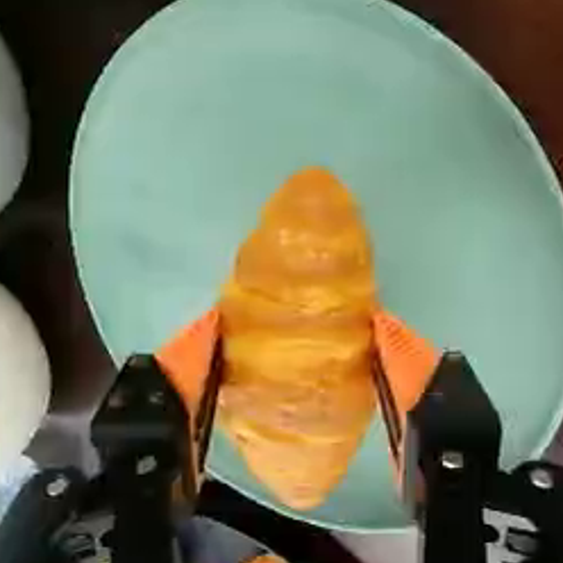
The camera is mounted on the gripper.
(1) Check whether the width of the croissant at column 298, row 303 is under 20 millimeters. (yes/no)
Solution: no
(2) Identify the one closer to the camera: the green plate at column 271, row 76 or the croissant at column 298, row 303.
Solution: Should be the croissant.
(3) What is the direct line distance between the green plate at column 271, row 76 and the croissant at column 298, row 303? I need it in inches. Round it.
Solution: Just about 4 inches.
